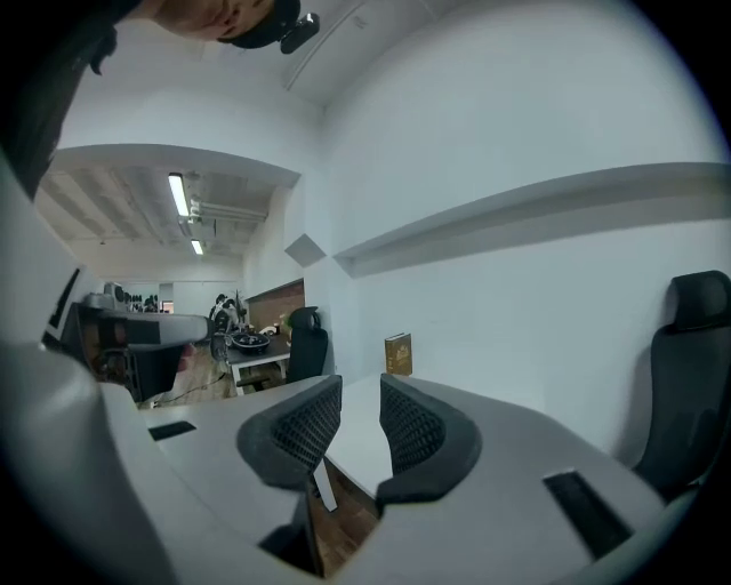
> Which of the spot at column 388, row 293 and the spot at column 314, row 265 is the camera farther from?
the spot at column 314, row 265
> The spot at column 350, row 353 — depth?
43.0 inches
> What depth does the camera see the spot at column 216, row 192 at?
83.4 inches
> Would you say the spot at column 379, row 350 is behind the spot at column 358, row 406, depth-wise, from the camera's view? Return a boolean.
true
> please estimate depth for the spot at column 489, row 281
23.3 inches
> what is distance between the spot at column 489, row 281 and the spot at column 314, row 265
41.2 inches
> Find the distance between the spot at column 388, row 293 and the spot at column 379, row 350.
14.1 inches
